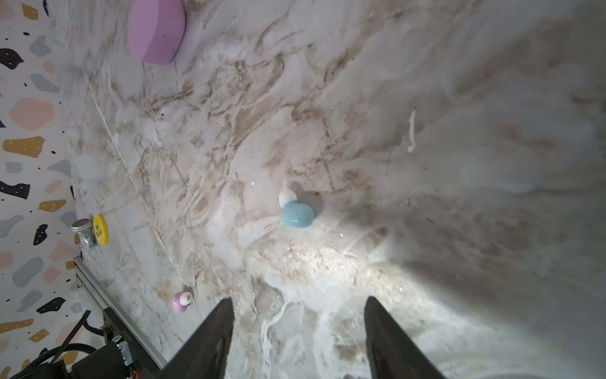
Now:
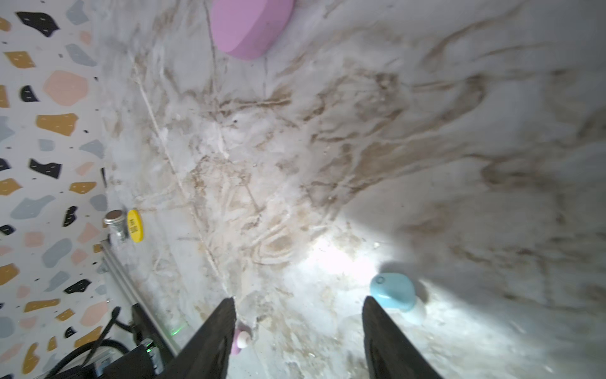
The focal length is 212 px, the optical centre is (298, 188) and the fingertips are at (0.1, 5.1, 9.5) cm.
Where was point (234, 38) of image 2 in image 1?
[144, 47]
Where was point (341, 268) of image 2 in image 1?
[237, 209]
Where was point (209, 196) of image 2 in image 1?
[152, 182]
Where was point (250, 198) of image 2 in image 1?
[178, 174]
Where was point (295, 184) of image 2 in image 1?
[203, 153]
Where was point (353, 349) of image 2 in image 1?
[253, 272]
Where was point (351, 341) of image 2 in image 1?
[251, 265]
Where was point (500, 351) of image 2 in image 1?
[320, 233]
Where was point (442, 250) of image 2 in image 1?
[283, 174]
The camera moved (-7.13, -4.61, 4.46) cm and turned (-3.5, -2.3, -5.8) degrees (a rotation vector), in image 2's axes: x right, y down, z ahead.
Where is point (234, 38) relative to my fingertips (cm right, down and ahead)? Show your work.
In image 1: (144, 47)
Lens distortion: small
Corrected for the turn = (144, 47) rotated by (3.5, 2.3, 5.8) degrees = (166, 17)
Disparity in x = 166 - 234 = -68 px
Pixels from centre = 166 - 298 = -132 px
Depth = (focal length · move right - pixels from centre · move ahead) / disparity = (212 · (-7.13) - (-132) · 4.46) / (-68) = (-1511.56 - (-588.72)) / (-68) = -922.84 / (-68) = 13.6 cm
Right of the camera ≈ -4.1 cm
Down from the camera ≈ -9.0 cm
Offset = (right, down, depth) - fingertips = (-4.1, -9.0, 13.6) - (0.1, 5.1, 9.5) = (-4.2, -14.1, 4.1) cm
If I closed now, would that point be between the fingertips? no
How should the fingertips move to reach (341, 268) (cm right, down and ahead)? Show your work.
In image 1: (237, 209)
Lens distortion: small
Corrected for the turn = (237, 209) rotated by (3.5, 2.3, 5.8) degrees = (245, 190)
Disparity in x = 245 - 341 = -96 px
Pixels from centre = 245 - 298 = -53 px
Depth = (focal length · move right - pixels from centre · move ahead) / disparity = (212 · (-7.13) - (-53) · 4.46) / (-96) = (-1511.56 - (-236.38)) / (-96) = -1275.18 / (-96) = 13.3 cm
Right of the camera ≈ 2.7 cm
Down from the camera ≈ 4.7 cm
Offset = (right, down, depth) - fingertips = (2.7, 4.7, 13.3) - (0.1, 5.1, 9.5) = (2.6, -0.4, 3.8) cm
If I closed now, would that point be between the fingertips? no
